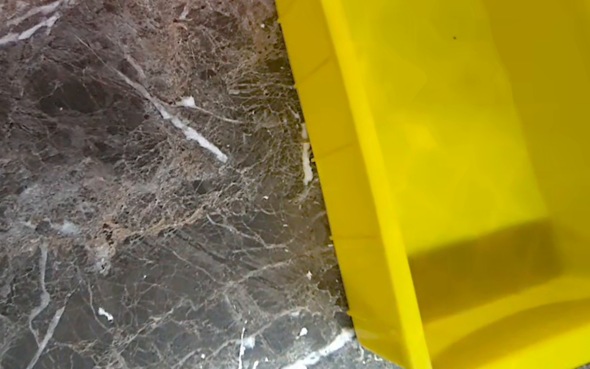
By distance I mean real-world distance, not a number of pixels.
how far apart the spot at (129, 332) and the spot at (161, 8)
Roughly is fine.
18 cm.
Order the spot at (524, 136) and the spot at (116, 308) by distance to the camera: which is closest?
The spot at (116, 308).
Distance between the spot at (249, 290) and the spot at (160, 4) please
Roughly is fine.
18 cm.
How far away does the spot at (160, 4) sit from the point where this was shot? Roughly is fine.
27 cm.
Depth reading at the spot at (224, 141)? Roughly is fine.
27 cm.
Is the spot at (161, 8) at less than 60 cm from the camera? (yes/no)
Yes.
